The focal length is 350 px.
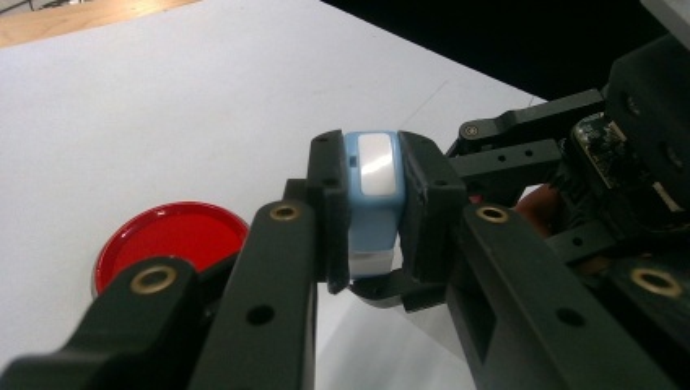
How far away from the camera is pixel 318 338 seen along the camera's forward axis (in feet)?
0.59

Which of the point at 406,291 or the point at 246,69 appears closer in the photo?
the point at 406,291

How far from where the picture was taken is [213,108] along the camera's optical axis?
0.941 feet

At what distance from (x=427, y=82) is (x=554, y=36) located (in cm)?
40.1

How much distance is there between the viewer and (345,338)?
0.18m

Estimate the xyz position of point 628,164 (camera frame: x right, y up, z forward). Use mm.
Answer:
(97, 10, 120)

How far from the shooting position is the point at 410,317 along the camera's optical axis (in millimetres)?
198

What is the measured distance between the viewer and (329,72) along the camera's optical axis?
0.36 m

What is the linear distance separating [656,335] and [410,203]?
0.05 meters

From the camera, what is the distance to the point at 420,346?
0.19 meters

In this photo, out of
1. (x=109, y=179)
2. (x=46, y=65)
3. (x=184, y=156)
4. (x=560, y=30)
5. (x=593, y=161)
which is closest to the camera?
(x=593, y=161)

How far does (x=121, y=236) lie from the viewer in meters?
0.18

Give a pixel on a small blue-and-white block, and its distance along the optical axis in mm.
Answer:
(373,199), 96 mm

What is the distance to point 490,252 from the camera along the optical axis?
0.07 metres

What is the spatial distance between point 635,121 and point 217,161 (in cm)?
22.8

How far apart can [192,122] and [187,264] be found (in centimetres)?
23.4

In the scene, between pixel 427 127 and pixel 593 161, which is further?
pixel 427 127

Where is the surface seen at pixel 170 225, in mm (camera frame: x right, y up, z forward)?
(-96, -16, 192)
